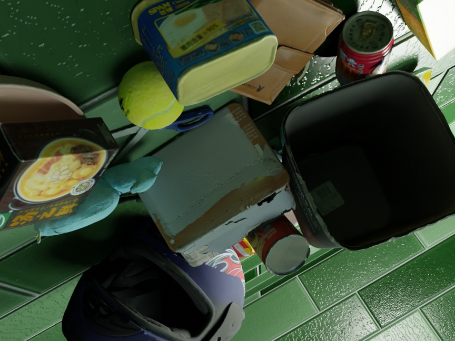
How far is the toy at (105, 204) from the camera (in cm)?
57.0
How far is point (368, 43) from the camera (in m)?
0.586
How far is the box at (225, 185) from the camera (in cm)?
64.4
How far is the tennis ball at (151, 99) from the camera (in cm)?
46.8
